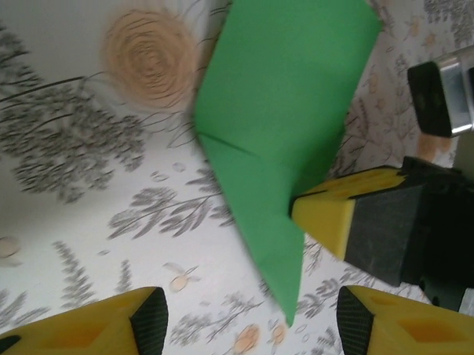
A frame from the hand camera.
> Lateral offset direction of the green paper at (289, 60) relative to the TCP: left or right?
right
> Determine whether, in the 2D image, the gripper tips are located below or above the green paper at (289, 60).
below
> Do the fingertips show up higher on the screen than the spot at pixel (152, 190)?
no
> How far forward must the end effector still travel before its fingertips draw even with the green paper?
0.109 meters
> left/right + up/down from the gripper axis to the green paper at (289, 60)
right 0.021 meters, up 0.062 meters
